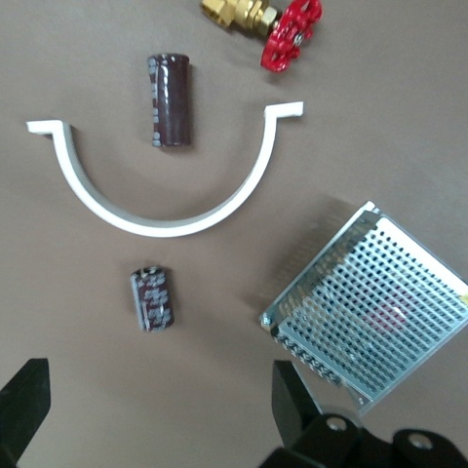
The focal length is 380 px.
my fingertips and the red valve near (282, 49): how far apart in centimeters? 20.5 centimetres
For a straight-on approach to the brass valve near (255, 17), what lateral and vertical repositioning does the gripper need first in centimeters? 5.7 centimetres to the right; 19.8 centimetres up
Say the depth of the brass valve near (255, 17). Give it in centimeters. 24.4 centimetres
Checking: how far is the brown cylindrical electrolytic capacitor near (167, 67) from my camera right now in centimeters? 25.6 centimetres
